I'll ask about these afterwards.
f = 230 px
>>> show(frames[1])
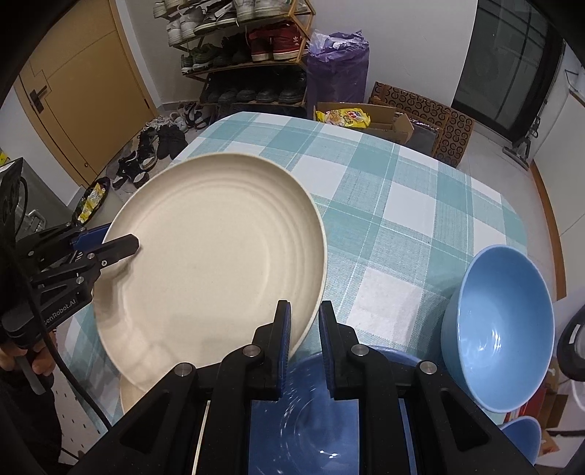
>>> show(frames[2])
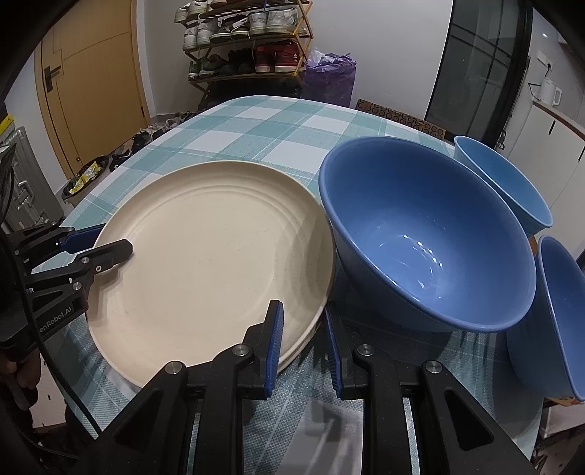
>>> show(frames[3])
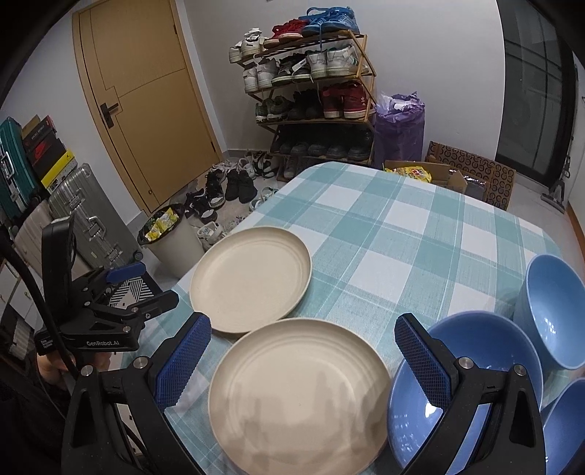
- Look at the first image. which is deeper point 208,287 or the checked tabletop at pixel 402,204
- The checked tabletop at pixel 402,204.
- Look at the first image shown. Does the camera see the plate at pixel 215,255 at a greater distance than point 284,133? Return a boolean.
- False
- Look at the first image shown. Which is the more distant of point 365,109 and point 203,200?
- Point 365,109.
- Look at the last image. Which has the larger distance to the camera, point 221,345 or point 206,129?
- Point 206,129.
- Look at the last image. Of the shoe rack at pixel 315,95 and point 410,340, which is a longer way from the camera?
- The shoe rack at pixel 315,95.
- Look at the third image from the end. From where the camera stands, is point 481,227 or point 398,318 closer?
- Point 398,318.
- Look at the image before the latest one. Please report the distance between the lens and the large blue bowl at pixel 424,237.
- 186 millimeters.
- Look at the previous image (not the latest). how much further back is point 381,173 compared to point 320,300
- 48 millimeters.
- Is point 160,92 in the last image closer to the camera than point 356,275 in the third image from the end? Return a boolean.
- False
